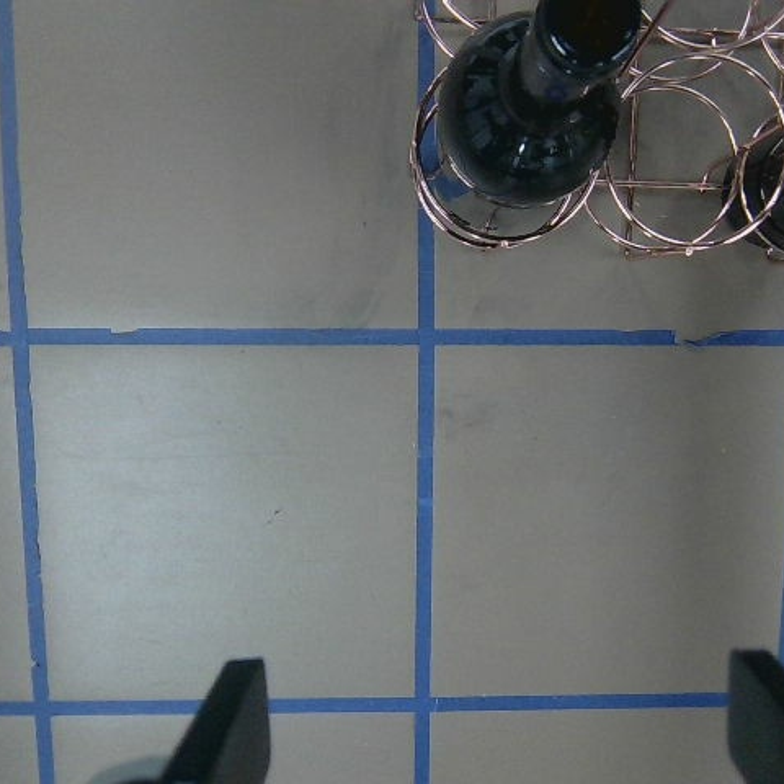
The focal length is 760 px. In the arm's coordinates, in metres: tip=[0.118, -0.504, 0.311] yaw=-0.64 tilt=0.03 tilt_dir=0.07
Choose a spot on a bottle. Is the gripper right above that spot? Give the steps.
Bottle: pixel (528, 93)
Spot straight below the gripper: (445, 449)
Error right in the image: about 0.023 m
Error up in the image: about 0.150 m
Image right, in the arm's axes = (cos(yaw), sin(yaw)) = (cos(-0.64), sin(-0.64)) = (0.802, -0.597)
Image up, in the arm's axes = (-sin(yaw), cos(yaw)) = (0.597, 0.802)
Move = error right * image right + error up * image up = 0.023 * (0.802, -0.597) + 0.150 * (0.597, 0.802) = (0.108, 0.107) m
Goal = tip + move = (0.118, -0.504) + (0.108, 0.107) = (0.226, -0.397) m
Length of the move = sqrt(0.108^2 + 0.107^2) = 0.152 m
Lined up (within 0.02 m)? 0.152 >= 0.02, so no
